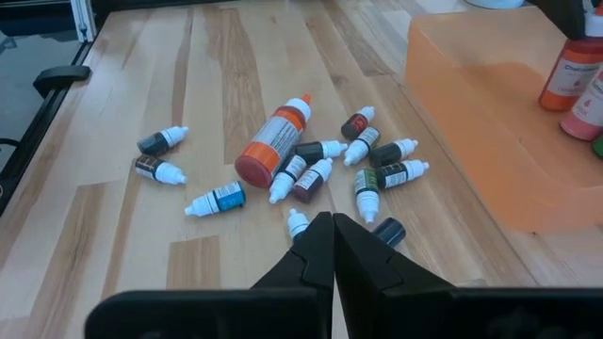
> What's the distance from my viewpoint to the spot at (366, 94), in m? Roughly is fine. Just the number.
0.36
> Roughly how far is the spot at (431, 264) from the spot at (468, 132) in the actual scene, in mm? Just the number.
127
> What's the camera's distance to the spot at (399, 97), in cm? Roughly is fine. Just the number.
35
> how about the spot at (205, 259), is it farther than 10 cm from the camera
Yes.
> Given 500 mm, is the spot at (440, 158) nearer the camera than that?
Yes.
